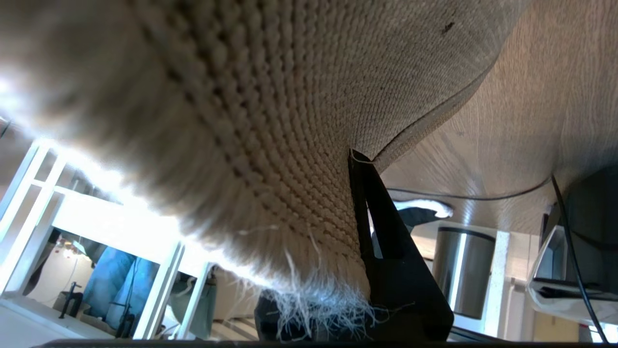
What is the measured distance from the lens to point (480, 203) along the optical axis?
34.62 inches

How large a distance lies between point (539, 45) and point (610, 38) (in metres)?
0.056

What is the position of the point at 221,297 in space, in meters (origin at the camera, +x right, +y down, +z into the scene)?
(-0.442, 0.615, 1.618)

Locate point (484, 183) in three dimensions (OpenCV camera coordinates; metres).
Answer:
(0.412, 0.010, 0.723)

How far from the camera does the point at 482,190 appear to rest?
77.4 cm

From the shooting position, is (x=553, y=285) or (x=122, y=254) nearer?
(x=553, y=285)

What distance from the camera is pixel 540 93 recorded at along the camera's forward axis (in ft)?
1.286

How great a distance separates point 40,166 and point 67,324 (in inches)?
21.21

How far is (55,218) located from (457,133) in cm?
141.0

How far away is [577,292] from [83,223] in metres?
1.392

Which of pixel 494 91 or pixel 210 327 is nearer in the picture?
pixel 494 91

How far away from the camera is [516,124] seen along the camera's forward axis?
470 mm

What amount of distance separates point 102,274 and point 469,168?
127.4cm

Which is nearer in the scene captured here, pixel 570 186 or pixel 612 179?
pixel 612 179

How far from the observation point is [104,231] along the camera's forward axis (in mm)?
1097

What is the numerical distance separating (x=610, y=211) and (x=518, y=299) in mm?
797

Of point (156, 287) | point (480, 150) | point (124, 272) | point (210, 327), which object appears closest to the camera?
point (480, 150)

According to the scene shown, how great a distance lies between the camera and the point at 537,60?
34.4cm

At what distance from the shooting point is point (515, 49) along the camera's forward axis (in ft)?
1.113

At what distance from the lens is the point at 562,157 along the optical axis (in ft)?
1.707

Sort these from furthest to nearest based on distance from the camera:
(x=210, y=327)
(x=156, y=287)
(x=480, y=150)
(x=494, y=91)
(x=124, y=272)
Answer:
(x=210, y=327)
(x=124, y=272)
(x=156, y=287)
(x=480, y=150)
(x=494, y=91)

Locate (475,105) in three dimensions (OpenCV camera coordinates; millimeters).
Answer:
(245, -108, 452)

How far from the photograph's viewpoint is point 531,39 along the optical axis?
0.321 m
